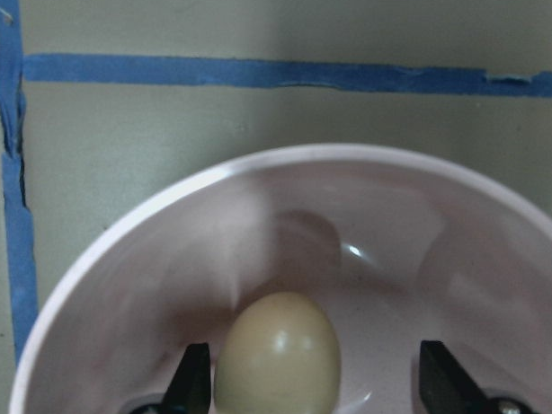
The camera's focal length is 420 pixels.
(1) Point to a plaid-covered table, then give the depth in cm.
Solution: I can't answer that: there isn't a plaid-covered table in the photo.
(2) Please tell me the depth of point (526,286) as seen from the camera. No need to be exact. Tell me briefly.
Solution: Estimated at 16 cm.
(3) Is the egg at (278,362) more distant from the camera than 30 cm? (yes/no)
Solution: no
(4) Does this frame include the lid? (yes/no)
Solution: no
(5) What is the distance between the camera and point (225,391)? No need to be exact. Tell me briefly.
Solution: It's 13 cm away.
